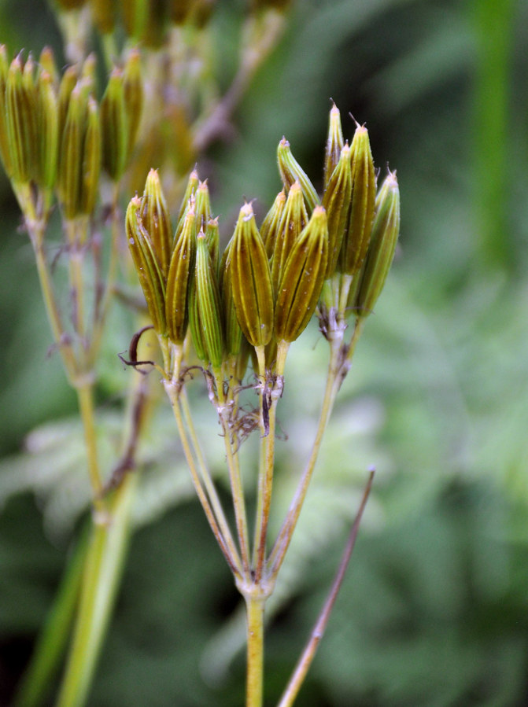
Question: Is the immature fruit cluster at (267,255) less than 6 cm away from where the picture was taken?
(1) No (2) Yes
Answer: 1

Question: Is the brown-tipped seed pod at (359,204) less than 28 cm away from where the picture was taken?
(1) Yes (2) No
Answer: 1

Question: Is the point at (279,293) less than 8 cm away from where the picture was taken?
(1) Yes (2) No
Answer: 2

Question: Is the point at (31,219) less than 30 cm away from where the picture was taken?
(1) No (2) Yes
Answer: 2

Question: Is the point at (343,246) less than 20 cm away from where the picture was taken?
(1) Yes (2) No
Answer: 1

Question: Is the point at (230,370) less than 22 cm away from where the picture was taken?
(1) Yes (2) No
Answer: 1

